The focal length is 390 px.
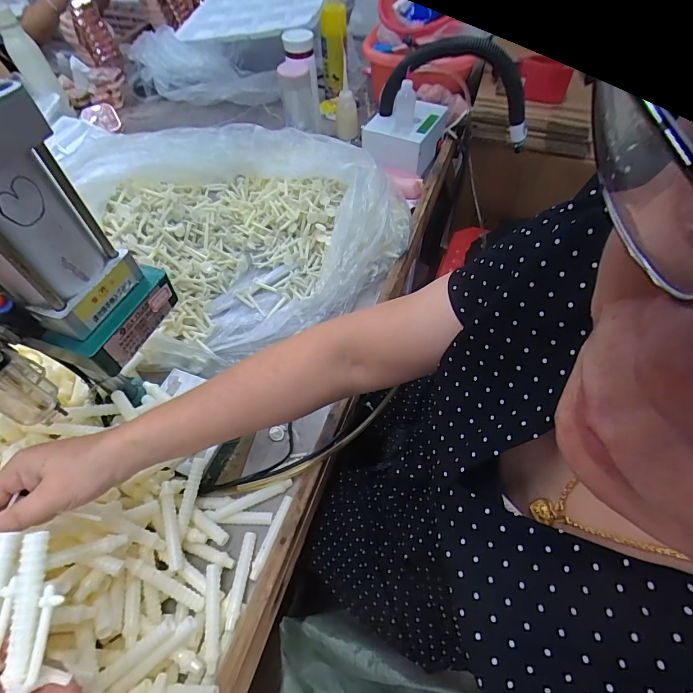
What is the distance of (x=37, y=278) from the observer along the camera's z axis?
0.255 metres

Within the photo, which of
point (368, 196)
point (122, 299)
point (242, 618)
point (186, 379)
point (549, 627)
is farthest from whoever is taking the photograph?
point (368, 196)

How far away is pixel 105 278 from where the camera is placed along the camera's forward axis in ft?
0.966

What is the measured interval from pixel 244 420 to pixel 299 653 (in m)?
0.631

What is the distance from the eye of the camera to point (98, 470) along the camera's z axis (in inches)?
12.33

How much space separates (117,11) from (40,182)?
2.107m

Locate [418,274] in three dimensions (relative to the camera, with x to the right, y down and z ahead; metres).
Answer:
(0.209, -0.207, 1.131)

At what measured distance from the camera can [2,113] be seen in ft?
0.687

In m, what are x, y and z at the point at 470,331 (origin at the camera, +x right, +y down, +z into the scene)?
(0.090, -0.011, 0.282)

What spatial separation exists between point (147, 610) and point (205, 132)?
75.8cm

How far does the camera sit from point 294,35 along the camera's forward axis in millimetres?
855

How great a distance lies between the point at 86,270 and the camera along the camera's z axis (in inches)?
11.14

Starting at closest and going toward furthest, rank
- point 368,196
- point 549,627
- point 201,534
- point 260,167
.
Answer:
point 549,627, point 201,534, point 368,196, point 260,167

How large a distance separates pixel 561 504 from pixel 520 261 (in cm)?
15.7

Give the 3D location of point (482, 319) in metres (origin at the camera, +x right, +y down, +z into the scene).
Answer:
(0.094, -0.019, 0.269)

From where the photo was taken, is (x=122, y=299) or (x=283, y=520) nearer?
(x=122, y=299)

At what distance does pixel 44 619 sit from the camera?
24.4cm

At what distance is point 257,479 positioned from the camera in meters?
0.486

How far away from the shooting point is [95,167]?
0.632 meters

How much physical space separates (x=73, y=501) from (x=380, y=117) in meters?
0.799

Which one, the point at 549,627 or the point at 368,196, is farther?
the point at 368,196

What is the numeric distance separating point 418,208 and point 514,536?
2.102ft

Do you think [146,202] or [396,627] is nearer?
[396,627]
